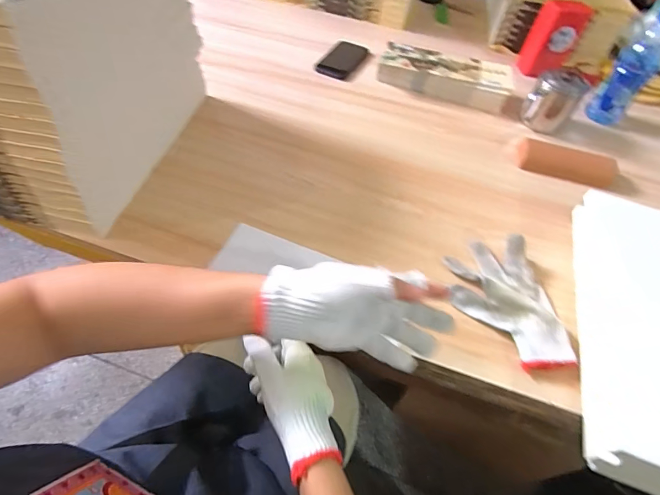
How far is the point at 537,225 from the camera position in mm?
619

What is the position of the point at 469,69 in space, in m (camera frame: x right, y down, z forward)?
(0.278, -0.356, 0.784)

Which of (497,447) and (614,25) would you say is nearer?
(614,25)

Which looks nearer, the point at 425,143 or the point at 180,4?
the point at 180,4

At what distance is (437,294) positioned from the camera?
37.2cm

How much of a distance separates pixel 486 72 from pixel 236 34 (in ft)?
1.836

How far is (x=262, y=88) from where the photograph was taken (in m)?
0.784

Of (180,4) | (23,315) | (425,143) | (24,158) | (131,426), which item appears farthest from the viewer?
(425,143)

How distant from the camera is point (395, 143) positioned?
0.705 metres

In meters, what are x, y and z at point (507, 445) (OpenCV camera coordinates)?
(0.438, 0.489, 0.975)

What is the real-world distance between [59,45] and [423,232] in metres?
0.669

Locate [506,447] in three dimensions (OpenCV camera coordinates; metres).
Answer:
(0.445, 0.502, 0.994)

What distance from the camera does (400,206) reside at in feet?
2.020

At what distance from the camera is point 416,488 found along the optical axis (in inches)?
43.53

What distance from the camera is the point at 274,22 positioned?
3.120 ft

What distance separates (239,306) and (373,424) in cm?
102.7

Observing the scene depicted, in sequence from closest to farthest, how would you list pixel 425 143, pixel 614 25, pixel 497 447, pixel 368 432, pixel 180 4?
pixel 180 4 → pixel 425 143 → pixel 614 25 → pixel 497 447 → pixel 368 432

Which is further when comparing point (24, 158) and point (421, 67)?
point (421, 67)

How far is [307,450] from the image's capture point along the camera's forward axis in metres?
0.339

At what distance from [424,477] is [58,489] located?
1072 mm

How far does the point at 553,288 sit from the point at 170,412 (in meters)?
0.553

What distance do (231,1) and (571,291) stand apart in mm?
1021

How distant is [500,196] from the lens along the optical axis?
25.73 inches
